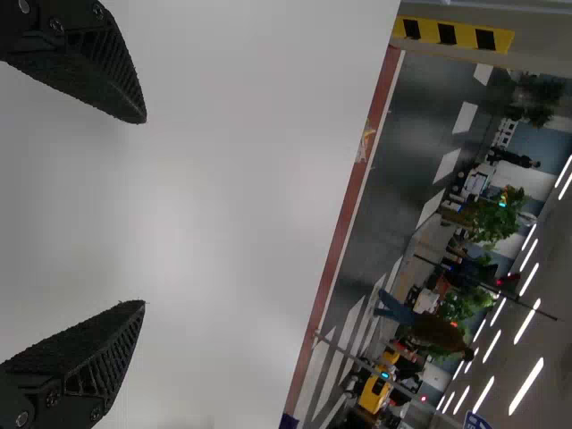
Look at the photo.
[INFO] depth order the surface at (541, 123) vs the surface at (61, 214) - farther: the surface at (541, 123)
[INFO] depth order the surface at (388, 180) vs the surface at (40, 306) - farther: the surface at (388, 180)
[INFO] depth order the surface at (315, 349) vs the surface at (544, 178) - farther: the surface at (544, 178)
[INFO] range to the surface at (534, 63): 1.84 meters
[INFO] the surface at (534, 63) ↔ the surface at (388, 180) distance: 2.17 meters
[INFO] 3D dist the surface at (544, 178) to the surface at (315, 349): 12.29 meters
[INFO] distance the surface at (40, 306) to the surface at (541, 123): 15.29 meters
